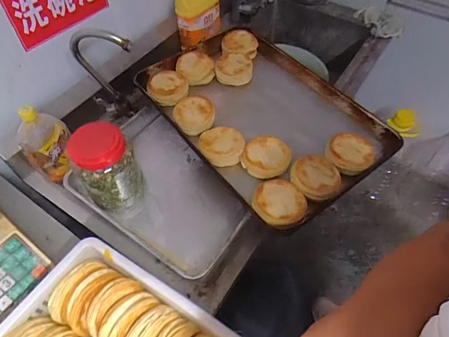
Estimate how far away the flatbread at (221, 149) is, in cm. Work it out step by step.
Endpoints: (197, 145), (244, 145)
Real size ≈ 11.0 cm
Apparent size = 244 - 197 = 47 px
Focal length ≈ 330 px
Depth = focal length · real size / apparent size = 330 · 11.0 / 47 = 77.2 cm
